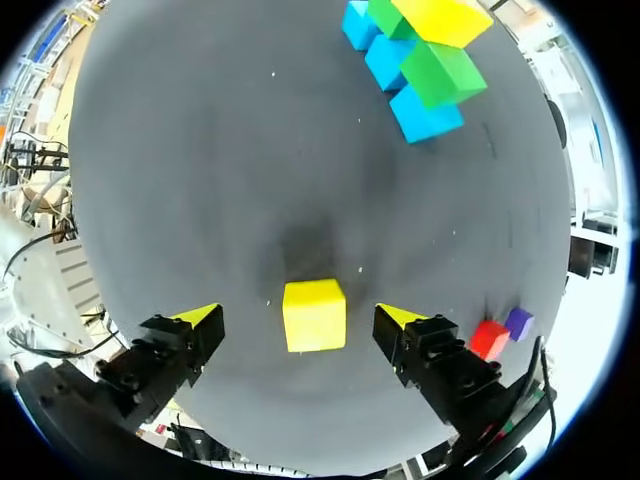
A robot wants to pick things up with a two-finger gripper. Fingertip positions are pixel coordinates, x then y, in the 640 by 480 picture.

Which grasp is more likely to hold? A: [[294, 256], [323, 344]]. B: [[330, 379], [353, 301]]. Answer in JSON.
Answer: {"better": "A", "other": "slips"}

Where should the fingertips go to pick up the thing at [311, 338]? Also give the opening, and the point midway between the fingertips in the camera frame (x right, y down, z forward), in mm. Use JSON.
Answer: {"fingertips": [[267, 307], [356, 300]], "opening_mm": 52, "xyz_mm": [4, 42, 118]}

